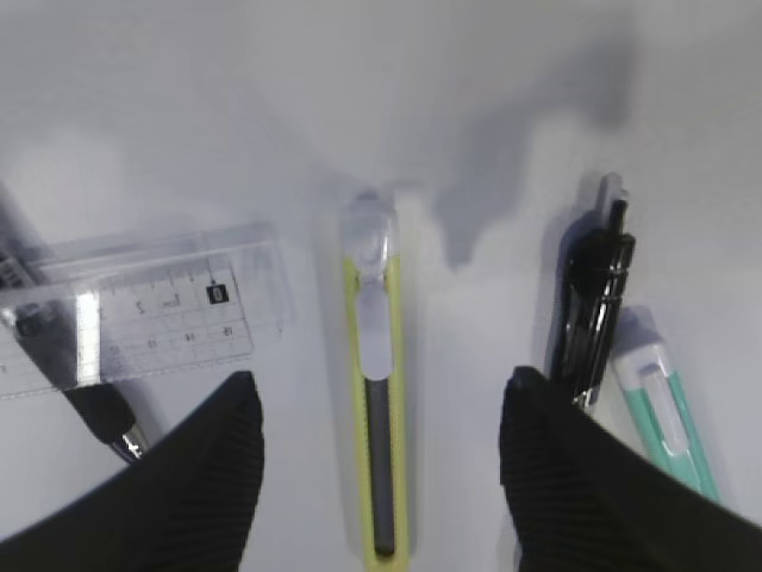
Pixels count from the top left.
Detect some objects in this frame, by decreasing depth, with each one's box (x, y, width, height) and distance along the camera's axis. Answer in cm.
black pen: [0, 251, 148, 211], 15.3 cm
black pen: [550, 174, 86, 238], 15.2 cm
clear plastic ruler: [0, 229, 289, 169], 15.0 cm
yellow utility knife: [341, 193, 69, 379], 15.0 cm

